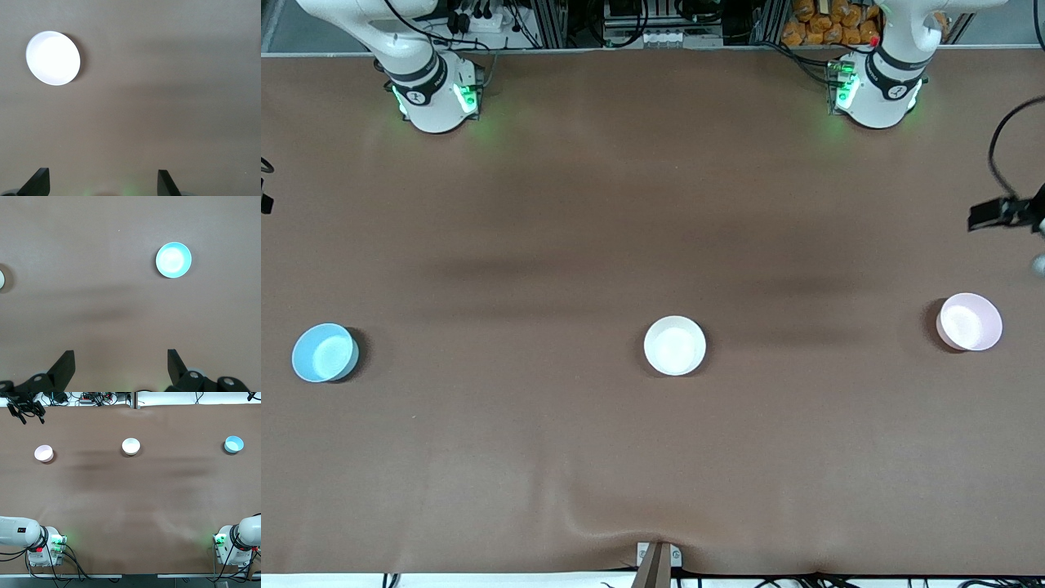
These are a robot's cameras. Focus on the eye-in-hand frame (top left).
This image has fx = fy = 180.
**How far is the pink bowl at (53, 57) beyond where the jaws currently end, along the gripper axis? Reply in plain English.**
Looks like 29.3 cm.

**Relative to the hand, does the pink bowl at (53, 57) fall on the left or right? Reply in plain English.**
For the pink bowl at (53, 57), it's left.

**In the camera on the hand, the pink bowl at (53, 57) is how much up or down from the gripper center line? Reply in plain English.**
Approximately 16.5 cm up.

